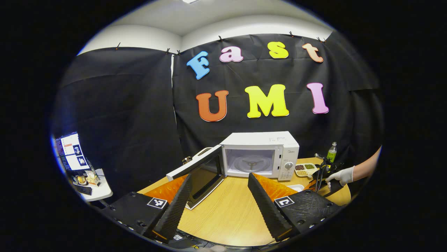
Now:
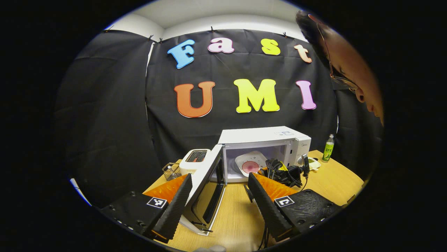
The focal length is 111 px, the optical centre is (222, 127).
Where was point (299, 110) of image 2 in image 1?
[310, 114]
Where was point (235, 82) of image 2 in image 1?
[246, 89]
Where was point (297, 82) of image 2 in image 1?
[307, 85]
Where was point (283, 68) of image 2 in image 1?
[293, 71]
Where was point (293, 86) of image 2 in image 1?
[304, 90]
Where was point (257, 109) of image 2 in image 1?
[266, 114]
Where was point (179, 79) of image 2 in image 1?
[199, 88]
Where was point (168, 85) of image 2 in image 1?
[191, 94]
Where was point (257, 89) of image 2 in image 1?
[266, 95]
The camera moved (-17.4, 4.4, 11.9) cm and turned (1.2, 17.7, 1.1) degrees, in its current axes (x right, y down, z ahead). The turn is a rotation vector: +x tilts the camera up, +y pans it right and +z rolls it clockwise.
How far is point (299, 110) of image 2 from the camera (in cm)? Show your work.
Same point in image 1: (310, 114)
Lens distortion: too large to triangulate
Depth ≈ 72.3 cm
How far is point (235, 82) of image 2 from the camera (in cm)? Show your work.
Same point in image 1: (246, 89)
Lens distortion: too large to triangulate
Depth ≈ 75.5 cm
